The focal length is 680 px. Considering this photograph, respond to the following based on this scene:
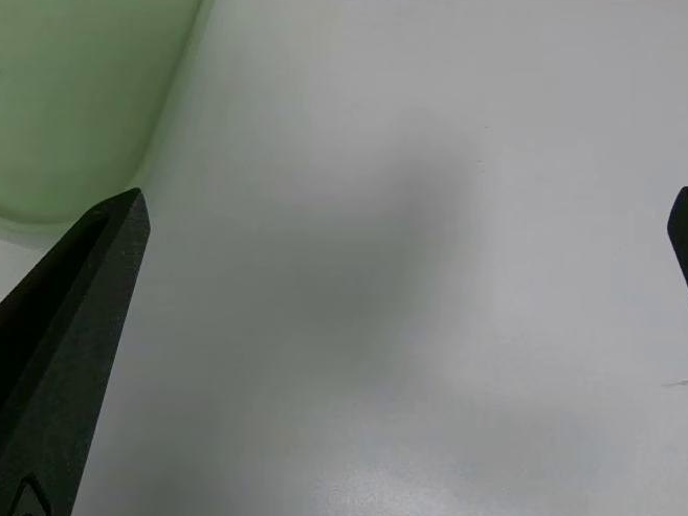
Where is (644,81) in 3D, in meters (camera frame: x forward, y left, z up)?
(0.253, -0.114, 0.067)

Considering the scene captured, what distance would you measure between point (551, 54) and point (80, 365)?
8.53 inches

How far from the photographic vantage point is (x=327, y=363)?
225 mm

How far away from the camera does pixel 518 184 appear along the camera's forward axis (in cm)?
24.1

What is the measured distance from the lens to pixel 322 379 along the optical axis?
22.4 centimetres

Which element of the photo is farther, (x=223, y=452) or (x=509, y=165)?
(x=509, y=165)

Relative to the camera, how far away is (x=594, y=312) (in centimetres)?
23.8

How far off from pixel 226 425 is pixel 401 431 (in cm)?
5.7

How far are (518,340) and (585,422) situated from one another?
36 mm

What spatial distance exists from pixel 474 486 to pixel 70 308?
17.3cm

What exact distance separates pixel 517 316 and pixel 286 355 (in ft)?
0.263

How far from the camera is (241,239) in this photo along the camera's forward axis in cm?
22.7

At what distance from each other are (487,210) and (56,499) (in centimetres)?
18.5

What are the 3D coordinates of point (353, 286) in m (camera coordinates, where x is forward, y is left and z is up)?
(0.229, -0.003, -0.009)

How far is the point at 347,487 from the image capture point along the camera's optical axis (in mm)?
220

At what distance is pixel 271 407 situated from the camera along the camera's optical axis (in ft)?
0.724

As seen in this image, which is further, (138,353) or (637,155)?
(637,155)

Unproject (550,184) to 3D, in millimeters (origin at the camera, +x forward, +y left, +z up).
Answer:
(243, -74, 26)

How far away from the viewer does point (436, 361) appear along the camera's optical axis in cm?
22.9

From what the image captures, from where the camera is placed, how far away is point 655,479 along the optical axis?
0.759 feet
